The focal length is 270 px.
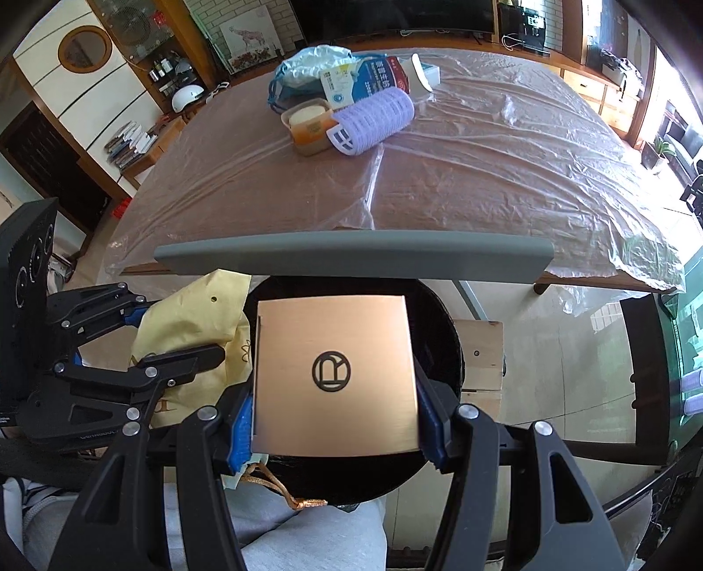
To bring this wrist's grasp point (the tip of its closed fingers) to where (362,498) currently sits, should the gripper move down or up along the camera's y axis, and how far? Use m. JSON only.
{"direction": "down", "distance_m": 0.121}

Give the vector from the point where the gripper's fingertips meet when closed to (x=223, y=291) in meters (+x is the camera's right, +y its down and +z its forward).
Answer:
(-0.064, -0.040, 0.010)

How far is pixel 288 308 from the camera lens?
0.104 meters

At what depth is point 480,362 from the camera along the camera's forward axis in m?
0.404

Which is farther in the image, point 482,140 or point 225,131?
point 225,131

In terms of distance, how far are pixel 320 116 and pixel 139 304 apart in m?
0.206

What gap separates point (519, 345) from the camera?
801mm

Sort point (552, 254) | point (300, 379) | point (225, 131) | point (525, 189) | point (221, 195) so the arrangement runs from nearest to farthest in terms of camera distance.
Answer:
point (300, 379)
point (552, 254)
point (525, 189)
point (221, 195)
point (225, 131)

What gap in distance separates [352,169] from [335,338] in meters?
0.155

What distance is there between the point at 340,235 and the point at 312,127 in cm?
12.1

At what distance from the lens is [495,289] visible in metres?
0.896

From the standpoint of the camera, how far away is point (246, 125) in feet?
0.953

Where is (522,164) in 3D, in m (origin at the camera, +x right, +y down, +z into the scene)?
(0.149, -0.108, 0.163)

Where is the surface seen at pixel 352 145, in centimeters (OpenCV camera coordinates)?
(1.1, -12.0, 18.9)

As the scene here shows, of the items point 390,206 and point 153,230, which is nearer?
point 390,206

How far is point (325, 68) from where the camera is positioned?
0.652ft

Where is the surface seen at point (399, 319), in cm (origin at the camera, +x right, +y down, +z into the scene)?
(2.3, 0.8, 10.1)

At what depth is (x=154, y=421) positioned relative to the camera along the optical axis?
0.105 metres

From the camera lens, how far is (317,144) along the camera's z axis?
0.691ft

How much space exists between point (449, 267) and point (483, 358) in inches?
13.31

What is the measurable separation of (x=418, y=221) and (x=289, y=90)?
21.3cm

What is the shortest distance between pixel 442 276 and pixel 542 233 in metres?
0.080

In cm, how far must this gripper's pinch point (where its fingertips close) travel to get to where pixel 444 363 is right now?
11.8

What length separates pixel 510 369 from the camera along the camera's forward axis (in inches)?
30.72

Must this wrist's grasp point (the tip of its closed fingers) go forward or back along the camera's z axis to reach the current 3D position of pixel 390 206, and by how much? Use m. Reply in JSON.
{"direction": "forward", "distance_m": 0.045}

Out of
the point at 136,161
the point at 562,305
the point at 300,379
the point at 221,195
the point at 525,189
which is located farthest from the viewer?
the point at 136,161

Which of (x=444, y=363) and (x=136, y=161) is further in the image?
(x=136, y=161)
